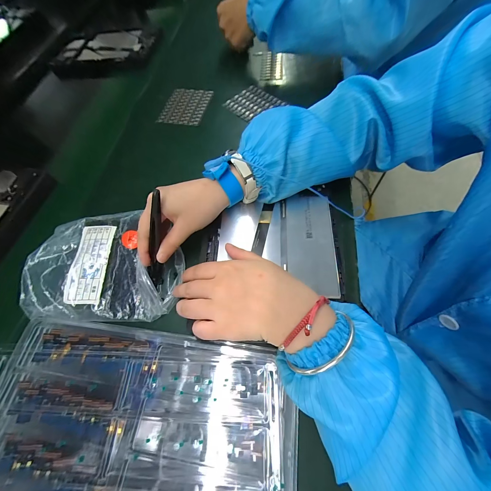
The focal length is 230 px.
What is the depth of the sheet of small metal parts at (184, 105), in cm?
42.8
